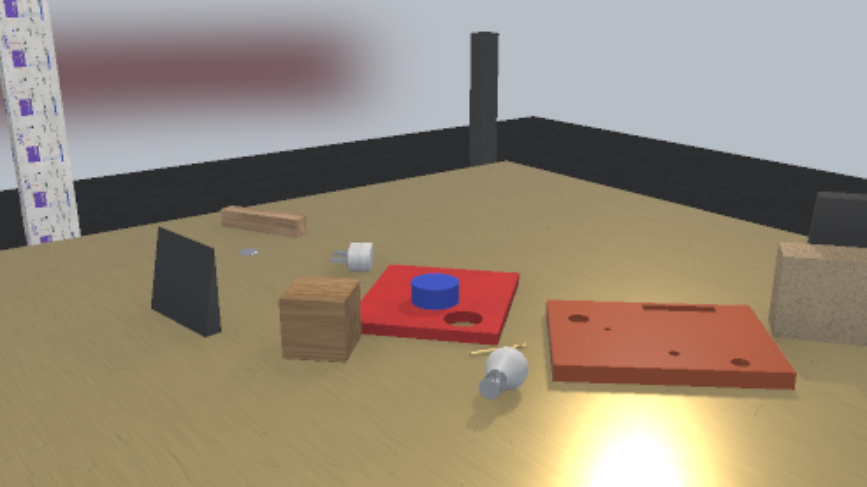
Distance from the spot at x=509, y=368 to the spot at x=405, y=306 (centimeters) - 17.7 cm
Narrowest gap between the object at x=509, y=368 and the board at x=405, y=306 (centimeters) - 6.2 cm
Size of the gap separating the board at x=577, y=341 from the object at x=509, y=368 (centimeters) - 2.2 cm
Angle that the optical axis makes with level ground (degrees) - 18 degrees
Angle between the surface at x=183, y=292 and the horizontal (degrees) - 78 degrees
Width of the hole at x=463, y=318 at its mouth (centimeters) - 3.5 cm
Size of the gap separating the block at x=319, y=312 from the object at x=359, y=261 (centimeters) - 15.5 cm
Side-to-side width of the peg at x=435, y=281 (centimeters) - 4.5 cm
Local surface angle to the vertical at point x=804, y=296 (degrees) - 0 degrees
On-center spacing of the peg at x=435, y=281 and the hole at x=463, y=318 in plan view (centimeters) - 4.9 cm
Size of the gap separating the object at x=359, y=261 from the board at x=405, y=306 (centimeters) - 2.0 cm
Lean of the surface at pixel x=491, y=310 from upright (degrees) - 89 degrees
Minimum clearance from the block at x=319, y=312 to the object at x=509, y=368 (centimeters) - 11.8 cm
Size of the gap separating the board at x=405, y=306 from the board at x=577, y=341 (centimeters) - 3.4 cm
